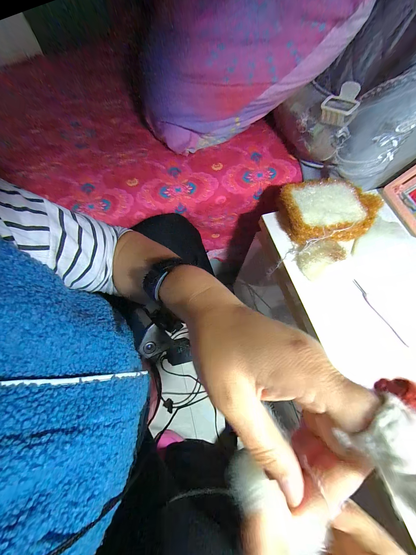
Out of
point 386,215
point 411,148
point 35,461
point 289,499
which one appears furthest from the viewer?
point 386,215

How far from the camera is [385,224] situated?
0.372 metres

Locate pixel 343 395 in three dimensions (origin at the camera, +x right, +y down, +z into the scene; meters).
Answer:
(0.060, 0.052, 0.087)

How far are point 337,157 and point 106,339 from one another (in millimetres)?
451

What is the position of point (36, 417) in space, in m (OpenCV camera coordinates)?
(-0.135, 0.111, 0.155)

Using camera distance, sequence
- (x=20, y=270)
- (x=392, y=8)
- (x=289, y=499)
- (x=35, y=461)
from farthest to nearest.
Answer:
(x=392, y=8)
(x=20, y=270)
(x=35, y=461)
(x=289, y=499)

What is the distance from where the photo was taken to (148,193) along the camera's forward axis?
0.388 metres

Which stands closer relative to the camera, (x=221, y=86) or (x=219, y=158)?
(x=221, y=86)

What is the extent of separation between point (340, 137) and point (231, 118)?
18.6cm

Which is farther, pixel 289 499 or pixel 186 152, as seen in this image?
pixel 186 152

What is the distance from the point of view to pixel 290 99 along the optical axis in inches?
13.93

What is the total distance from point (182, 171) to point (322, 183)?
26.7cm

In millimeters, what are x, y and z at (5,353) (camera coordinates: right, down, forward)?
(-165, 62, 159)

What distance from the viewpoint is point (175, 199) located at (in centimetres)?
39.5

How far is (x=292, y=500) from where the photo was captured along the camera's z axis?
10.4 centimetres

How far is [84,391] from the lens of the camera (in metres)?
0.180

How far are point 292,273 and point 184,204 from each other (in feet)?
0.811

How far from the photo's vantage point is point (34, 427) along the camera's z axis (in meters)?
0.152

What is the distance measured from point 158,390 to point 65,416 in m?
0.587

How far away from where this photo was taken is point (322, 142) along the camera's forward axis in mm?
339

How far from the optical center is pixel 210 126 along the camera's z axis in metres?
0.367

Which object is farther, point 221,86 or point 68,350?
point 221,86

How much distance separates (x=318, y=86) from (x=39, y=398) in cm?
55.9
